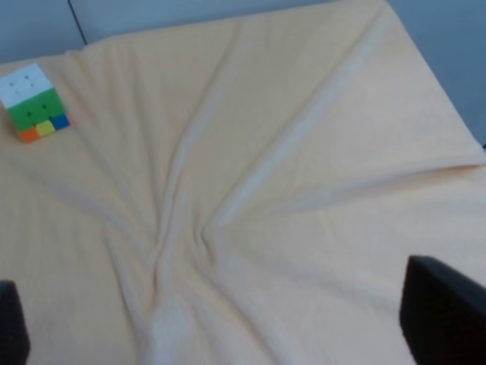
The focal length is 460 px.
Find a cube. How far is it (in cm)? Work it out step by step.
Position in the image: (33, 102)
Edges: (15, 71), (47, 135)
Apparent size = √((47 - 15)² + (135 - 71)²) = 72 px
Actual size ≈ 7.6 cm
Distance = focal length × actual size / apparent size = 460 × 7.6 / 72 = 48.6 cm
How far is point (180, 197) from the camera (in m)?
0.47
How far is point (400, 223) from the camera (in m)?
0.43
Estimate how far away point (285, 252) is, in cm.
42.4
